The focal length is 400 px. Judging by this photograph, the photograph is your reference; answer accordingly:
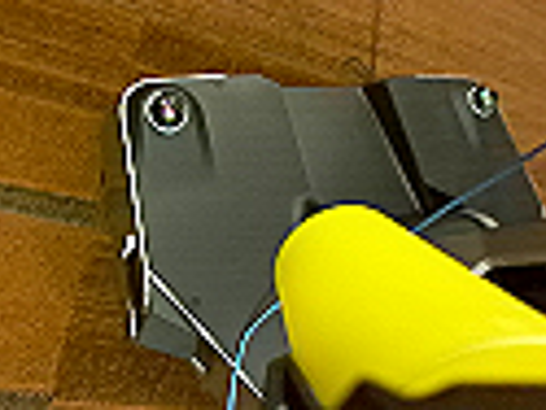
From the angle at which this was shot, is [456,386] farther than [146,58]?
No

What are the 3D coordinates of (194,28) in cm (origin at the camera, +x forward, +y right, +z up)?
(83.4, -16.8, 37.9)

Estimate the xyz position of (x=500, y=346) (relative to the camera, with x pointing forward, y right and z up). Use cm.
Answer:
(9.1, 4.9, -3.1)

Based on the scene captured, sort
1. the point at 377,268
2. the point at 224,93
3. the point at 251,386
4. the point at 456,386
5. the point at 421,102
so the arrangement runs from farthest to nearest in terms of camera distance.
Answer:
1. the point at 421,102
2. the point at 224,93
3. the point at 251,386
4. the point at 377,268
5. the point at 456,386

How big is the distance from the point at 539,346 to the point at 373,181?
1.735ft

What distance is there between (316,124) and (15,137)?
0.51 meters

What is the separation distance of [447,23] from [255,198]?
973 millimetres

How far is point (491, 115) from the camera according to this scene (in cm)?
69.8

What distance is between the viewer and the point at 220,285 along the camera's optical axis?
445 millimetres

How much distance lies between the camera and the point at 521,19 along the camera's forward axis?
1.30 meters

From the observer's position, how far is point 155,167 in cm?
46.6

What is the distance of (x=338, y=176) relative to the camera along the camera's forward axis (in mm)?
588

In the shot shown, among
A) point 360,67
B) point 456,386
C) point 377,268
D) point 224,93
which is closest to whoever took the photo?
point 456,386

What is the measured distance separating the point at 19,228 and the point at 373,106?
0.62m

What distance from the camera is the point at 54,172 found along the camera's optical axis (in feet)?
2.18

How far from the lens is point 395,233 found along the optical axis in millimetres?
159

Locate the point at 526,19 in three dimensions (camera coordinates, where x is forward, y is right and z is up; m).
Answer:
(1.305, 0.779, 0.576)

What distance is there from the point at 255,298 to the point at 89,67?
0.56 metres

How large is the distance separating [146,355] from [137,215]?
342mm

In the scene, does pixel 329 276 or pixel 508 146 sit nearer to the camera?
pixel 329 276

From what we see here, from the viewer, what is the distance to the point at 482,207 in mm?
617

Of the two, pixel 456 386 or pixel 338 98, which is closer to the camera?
pixel 456 386

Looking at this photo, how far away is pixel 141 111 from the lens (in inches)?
18.70
